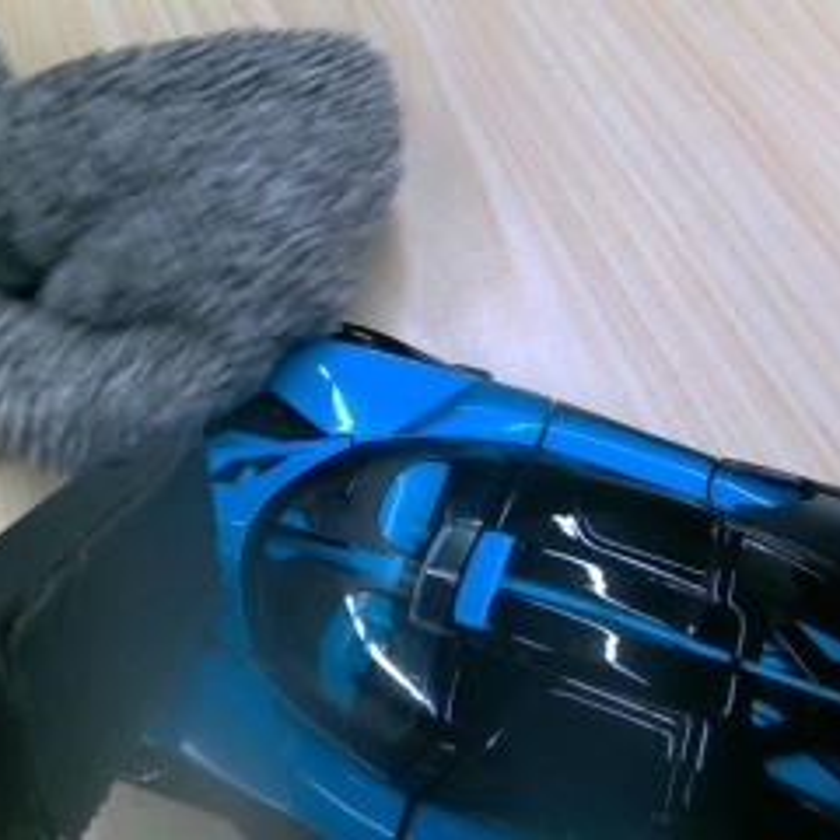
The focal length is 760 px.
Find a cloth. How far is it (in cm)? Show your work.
Pixel: (173, 169)
Edge pixels: (62, 464), (85, 62)
Apparent span = √((85 − 62)² + (464 − 62)²) = 403 px
Actual span ≈ 6.3 cm
Depth = focal length × actual span ÷ apparent span = 760 × 6.3 ÷ 403 = 11.9 cm
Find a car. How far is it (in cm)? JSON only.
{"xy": [572, 635], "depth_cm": 8.3}
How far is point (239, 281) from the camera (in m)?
0.111
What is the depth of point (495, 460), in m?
0.103
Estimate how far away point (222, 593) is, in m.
0.092
